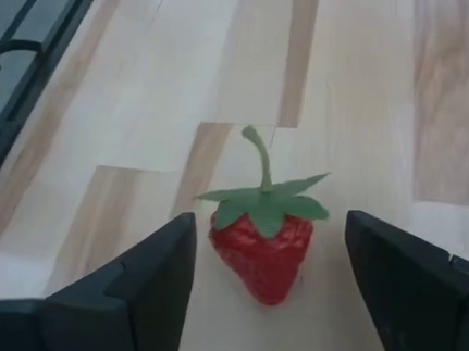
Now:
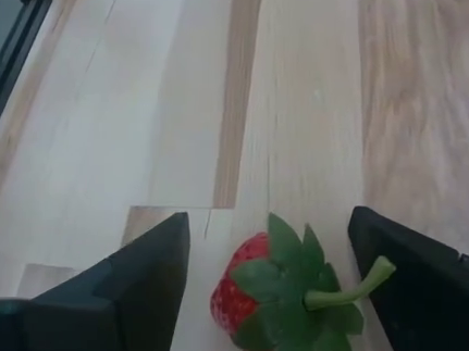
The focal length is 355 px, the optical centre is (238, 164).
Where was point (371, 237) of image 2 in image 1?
on the gripper
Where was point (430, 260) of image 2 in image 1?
on the gripper
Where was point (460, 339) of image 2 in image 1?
on the gripper
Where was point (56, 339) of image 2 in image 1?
on the gripper
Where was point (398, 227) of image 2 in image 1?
on the gripper
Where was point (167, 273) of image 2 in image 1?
on the gripper
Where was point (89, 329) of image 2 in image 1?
on the gripper
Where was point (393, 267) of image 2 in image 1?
on the gripper
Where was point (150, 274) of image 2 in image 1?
on the gripper
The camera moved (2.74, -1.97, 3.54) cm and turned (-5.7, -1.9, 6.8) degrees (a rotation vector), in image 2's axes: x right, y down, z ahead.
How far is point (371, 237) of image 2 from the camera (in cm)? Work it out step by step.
Match in image 1: it moves with the camera, so can't triangulate
Estimated depth ~ 9.3 cm
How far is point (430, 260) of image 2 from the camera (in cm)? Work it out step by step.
Match in image 1: it moves with the camera, so can't triangulate
Estimated depth ~ 7.2 cm
